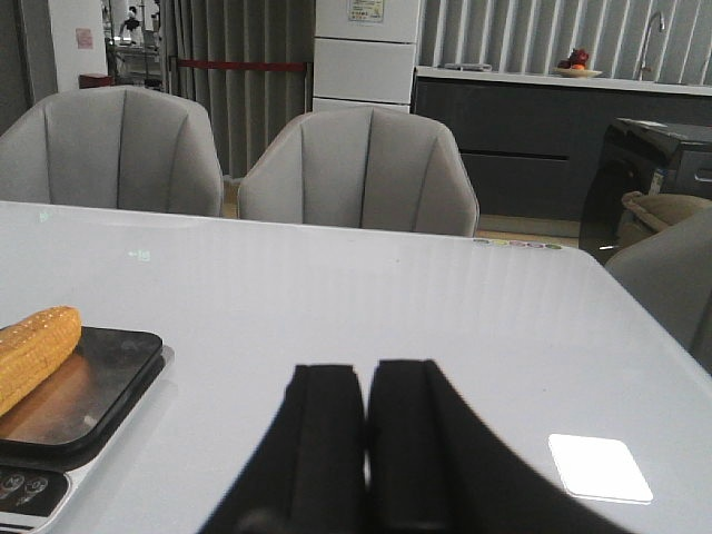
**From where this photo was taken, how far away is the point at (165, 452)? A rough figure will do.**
Estimated at 15 inches.

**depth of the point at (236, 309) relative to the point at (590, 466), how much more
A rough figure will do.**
by 8 inches

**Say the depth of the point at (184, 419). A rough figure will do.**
Roughly 17 inches from the viewpoint.

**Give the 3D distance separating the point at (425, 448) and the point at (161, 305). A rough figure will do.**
Best guess: 22 inches.

